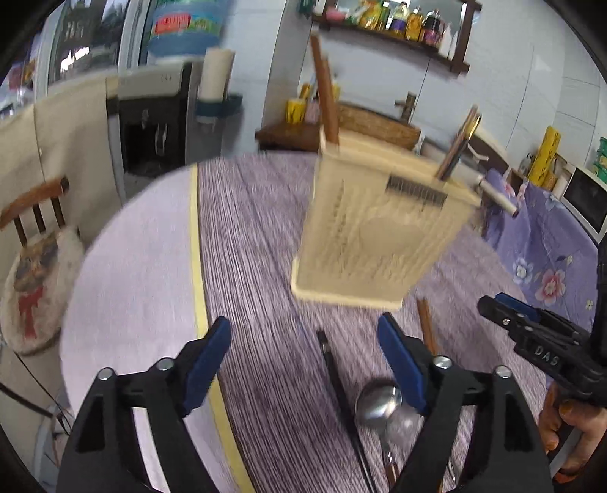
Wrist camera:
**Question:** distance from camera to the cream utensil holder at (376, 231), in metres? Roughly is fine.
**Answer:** Looks like 0.18 m.

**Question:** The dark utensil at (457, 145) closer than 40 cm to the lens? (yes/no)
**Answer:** Yes

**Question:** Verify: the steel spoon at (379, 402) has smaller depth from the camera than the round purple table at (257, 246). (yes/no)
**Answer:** Yes

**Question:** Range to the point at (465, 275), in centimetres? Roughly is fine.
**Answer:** About 33 cm.

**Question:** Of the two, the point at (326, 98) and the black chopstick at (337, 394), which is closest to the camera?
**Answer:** The point at (326, 98) is closer.

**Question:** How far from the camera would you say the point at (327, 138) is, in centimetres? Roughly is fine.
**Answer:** The depth is 16 cm.

